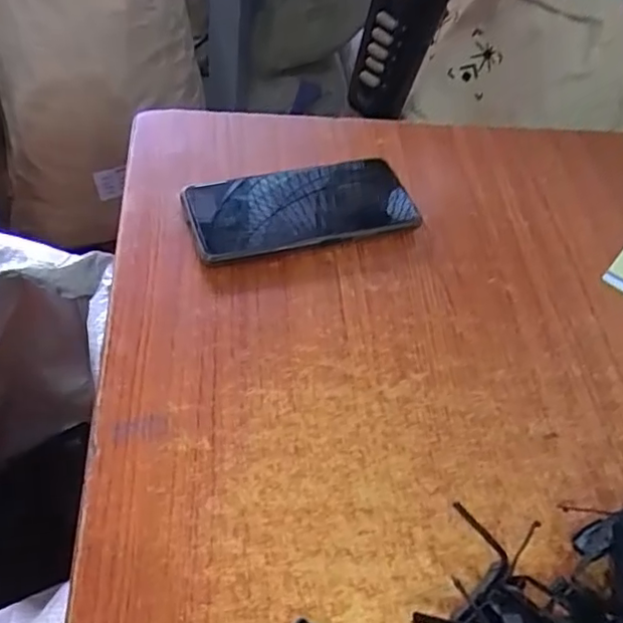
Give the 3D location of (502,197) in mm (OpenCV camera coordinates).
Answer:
(152, -90, 511)

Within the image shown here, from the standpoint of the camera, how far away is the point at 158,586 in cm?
29.2

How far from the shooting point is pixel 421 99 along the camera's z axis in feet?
2.392

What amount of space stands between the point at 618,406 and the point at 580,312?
7.5 centimetres

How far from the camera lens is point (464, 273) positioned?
0.454 meters

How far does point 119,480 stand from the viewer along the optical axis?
0.322 metres

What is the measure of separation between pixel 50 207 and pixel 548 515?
3.294ft

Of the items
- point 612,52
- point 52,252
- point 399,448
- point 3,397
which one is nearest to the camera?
point 399,448

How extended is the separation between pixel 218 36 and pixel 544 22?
2.557ft

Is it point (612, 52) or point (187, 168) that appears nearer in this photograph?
point (187, 168)

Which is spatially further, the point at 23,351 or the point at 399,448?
the point at 23,351

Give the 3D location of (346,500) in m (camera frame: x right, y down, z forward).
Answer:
(0.019, 0.107, 0.336)

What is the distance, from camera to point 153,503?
0.318 m

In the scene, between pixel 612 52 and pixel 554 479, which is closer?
pixel 554 479

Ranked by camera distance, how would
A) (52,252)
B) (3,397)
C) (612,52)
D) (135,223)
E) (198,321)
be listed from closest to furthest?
(198,321) < (135,223) < (52,252) < (612,52) < (3,397)

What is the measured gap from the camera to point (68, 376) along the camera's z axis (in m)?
0.674

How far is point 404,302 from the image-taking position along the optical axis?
16.95 inches

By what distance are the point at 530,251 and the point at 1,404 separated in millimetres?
575

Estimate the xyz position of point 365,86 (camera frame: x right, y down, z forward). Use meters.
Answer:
(0.057, -0.245, 0.701)

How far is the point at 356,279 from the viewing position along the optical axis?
43.7cm

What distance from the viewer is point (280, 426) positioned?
1.177ft

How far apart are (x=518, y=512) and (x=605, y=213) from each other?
28.2 cm

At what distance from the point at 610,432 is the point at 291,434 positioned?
0.651 ft
